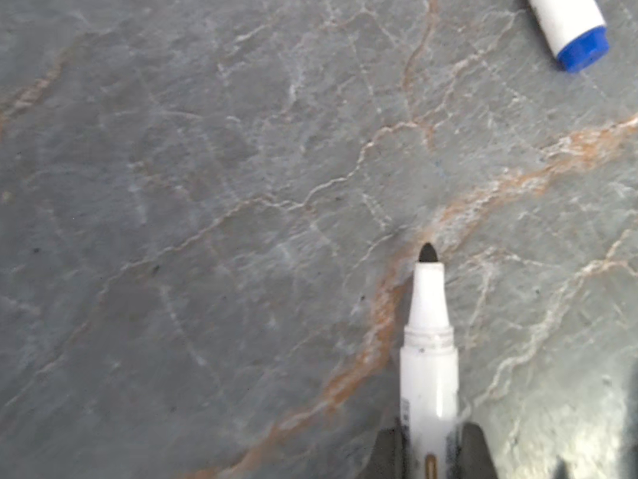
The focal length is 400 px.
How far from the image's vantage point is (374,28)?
0.112 meters

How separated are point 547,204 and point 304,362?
0.255ft

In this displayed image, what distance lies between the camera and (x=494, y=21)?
0.348 feet

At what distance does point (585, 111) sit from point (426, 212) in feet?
0.180

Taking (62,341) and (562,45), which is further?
(62,341)

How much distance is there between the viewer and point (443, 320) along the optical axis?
8.9 cm

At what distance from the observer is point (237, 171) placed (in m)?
0.116

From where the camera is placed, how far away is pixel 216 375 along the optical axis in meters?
0.113

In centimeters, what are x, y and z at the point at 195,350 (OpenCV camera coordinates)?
(-2.9, 2.6, 11.5)

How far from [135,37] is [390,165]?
76 mm

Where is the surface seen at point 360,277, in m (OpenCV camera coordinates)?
(0.012, 0.009, 0.108)

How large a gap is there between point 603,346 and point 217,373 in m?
0.104

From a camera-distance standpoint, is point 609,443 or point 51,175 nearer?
point 609,443

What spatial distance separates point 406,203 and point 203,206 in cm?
5.4

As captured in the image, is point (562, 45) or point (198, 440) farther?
point (198, 440)

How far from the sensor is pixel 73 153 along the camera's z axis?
0.404 feet

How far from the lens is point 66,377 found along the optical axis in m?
0.120

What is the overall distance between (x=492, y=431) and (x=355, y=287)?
0.051m

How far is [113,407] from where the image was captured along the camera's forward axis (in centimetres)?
11.7

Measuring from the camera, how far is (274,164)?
114 mm

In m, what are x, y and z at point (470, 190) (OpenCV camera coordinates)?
(0.042, -0.013, 0.104)
